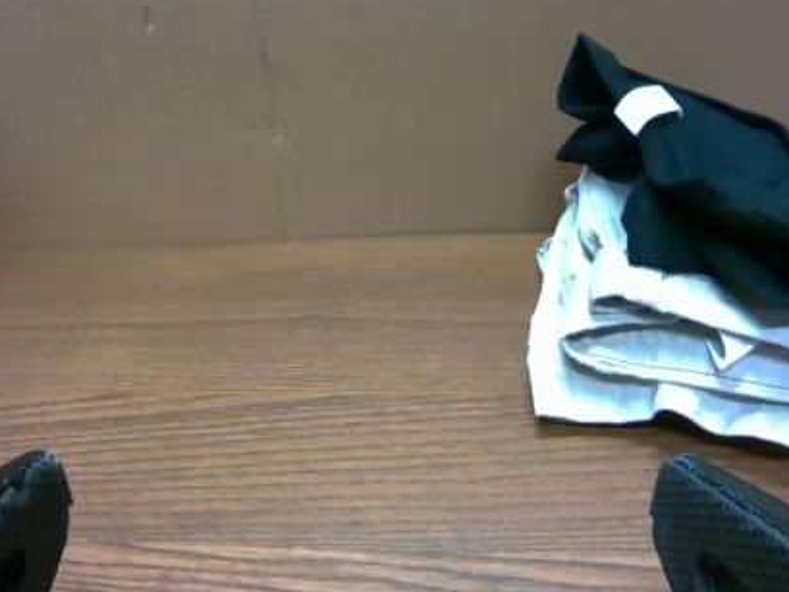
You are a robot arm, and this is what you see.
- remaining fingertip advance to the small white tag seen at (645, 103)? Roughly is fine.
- 30 centimetres.
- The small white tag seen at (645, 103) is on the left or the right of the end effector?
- Right.
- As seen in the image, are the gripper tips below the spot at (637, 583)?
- No.
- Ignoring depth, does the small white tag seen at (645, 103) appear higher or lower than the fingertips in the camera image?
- Higher.
